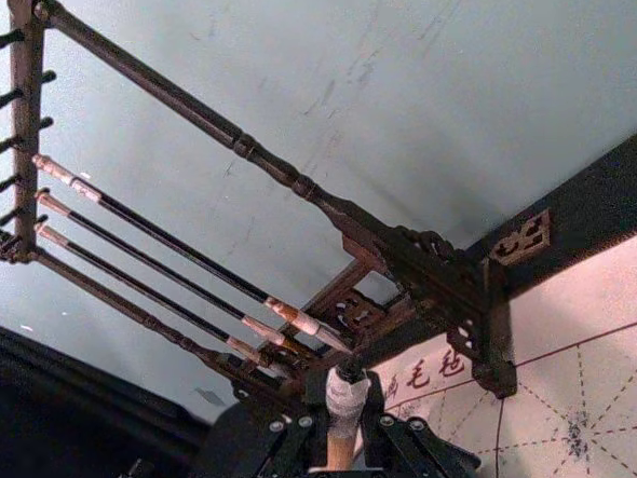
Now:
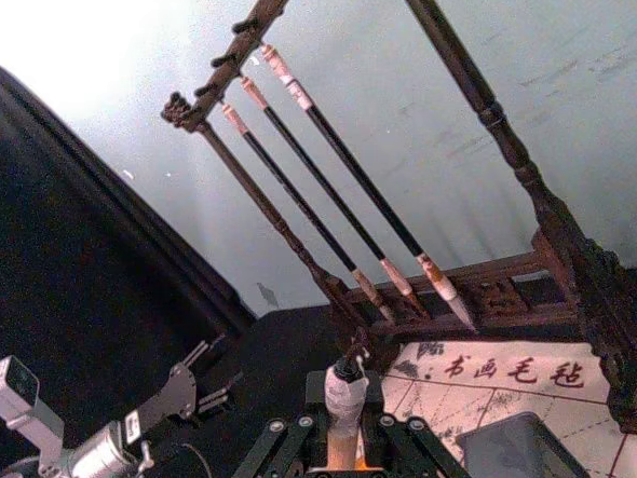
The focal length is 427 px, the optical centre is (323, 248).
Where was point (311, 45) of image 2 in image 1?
[124, 143]
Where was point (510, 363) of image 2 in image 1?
[406, 372]
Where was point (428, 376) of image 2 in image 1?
hidden
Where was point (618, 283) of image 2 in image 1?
[443, 257]
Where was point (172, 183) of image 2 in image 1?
[71, 320]
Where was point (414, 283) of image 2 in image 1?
[283, 330]
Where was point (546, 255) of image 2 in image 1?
[362, 255]
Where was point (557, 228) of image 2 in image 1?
[355, 226]
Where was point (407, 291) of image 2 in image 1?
[280, 340]
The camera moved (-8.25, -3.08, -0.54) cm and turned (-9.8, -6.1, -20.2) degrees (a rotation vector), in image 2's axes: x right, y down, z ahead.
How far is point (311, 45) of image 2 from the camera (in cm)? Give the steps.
In image 1: (124, 143)
Lens distortion: small
With the camera's turn undone = (124, 143) rotated by (9.8, 6.1, 20.2) degrees = (226, 10)
Parallax in x = 226 − 311 = -85 px
Pixels from centre = 226 − 323 = -97 px
Depth = (focal length × move right − pixels from centre × move ahead) / parallax = (427 × (-8.25) − (-97) × (-0.54)) / (-85) = (-3522.75 − 52.38) / (-85) = -3575.13 / (-85) = 42.1 cm
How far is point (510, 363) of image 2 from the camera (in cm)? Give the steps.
In image 1: (406, 372)
Lens distortion: small
With the camera's turn undone = (406, 372) rotated by (9.8, 6.1, 20.2) degrees = (414, 327)
Parallax in x = 414 − 510 = -96 px
Pixels from centre = 414 − 323 = 91 px
Depth = (focal length × move right − pixels from centre × move ahead) / parallax = (427 × (-8.25) − 91 × (-0.54)) / (-96) = (-3522.75 − (-49.14)) / (-96) = -3473.61 / (-96) = 36.2 cm
